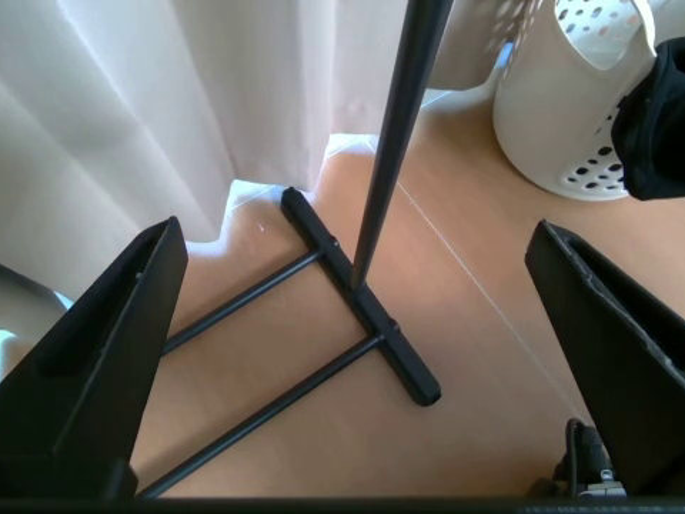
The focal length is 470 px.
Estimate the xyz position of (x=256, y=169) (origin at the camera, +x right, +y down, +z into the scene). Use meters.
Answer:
(-0.137, -0.139, 0.736)

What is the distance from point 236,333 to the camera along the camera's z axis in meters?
0.727

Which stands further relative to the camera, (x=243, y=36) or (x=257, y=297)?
(x=257, y=297)

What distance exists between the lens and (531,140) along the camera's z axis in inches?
30.11

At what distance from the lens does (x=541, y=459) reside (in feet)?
2.237

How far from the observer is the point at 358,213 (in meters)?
0.814

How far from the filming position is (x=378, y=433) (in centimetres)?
68.4

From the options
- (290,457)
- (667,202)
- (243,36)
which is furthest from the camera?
(667,202)

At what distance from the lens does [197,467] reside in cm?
64.8

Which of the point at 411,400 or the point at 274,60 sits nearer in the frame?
the point at 274,60

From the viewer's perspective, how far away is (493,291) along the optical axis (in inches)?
30.36

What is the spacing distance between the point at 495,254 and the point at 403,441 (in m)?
0.341

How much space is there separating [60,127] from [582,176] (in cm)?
72.1

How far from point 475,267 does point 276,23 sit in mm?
504

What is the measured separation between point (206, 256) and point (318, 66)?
0.365 metres

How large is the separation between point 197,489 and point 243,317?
0.252 meters

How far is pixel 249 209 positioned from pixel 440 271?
1.120 ft

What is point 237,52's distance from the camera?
1.633ft

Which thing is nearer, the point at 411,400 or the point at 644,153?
the point at 644,153

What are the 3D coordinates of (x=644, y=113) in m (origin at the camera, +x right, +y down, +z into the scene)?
(0.325, -0.155, 0.513)

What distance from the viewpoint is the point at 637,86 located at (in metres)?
0.519

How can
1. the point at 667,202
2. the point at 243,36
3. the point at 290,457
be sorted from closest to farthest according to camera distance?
the point at 243,36 → the point at 290,457 → the point at 667,202

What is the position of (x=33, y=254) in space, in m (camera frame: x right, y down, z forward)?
(-0.341, -0.002, 0.500)
